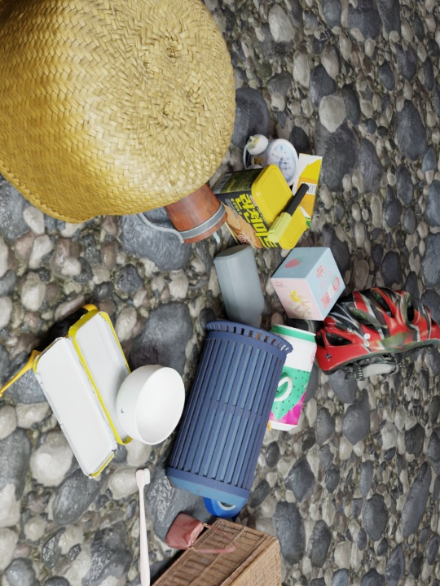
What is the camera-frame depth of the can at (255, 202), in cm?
119.5
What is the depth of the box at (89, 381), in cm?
97.8
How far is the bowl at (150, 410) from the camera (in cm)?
100.8
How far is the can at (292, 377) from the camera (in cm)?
124.4
